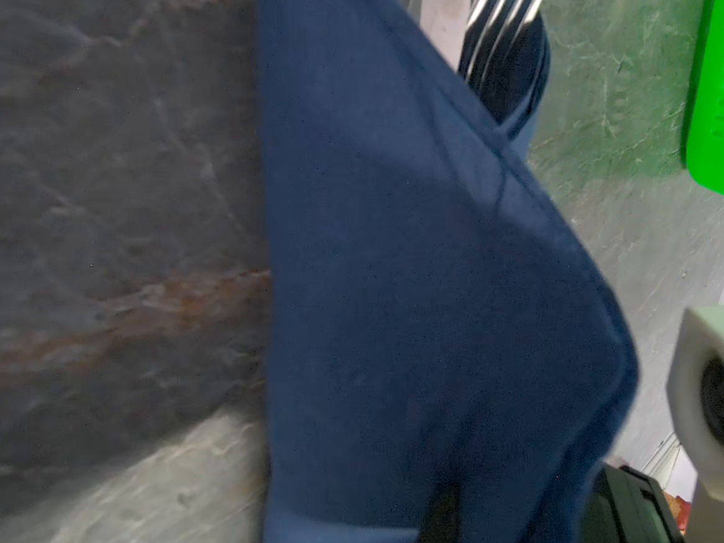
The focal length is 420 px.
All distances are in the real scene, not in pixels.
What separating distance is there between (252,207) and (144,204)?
18mm

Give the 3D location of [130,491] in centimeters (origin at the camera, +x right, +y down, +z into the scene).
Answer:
(-4.5, 4.2, 9.7)

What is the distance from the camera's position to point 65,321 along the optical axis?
8.1 cm

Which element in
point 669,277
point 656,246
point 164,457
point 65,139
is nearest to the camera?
point 65,139

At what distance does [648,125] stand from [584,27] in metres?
0.077

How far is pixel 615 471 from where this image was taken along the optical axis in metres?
0.127

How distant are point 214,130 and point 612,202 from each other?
17.2 cm

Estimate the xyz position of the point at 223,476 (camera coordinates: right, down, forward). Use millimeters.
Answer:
(-31, 45, 108)

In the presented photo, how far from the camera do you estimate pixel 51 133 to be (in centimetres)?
7.3

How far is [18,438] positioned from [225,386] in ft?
0.104

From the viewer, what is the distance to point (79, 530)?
0.094 m

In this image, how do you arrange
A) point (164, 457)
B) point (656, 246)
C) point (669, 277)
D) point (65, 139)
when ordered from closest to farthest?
point (65, 139) → point (164, 457) → point (656, 246) → point (669, 277)

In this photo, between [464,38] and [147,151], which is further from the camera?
[464,38]

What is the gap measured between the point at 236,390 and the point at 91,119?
0.185 feet

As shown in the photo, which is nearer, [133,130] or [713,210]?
[133,130]

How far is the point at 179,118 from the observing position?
0.080 m

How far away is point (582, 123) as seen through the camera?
0.145m

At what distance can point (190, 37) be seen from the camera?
0.077m

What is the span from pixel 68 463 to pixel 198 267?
1.55 inches

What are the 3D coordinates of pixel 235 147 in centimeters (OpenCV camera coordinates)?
(-2.2, -2.2, 8.6)

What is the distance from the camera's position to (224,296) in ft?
0.309

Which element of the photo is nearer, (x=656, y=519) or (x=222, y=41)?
(x=222, y=41)

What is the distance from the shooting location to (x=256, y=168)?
0.089 metres
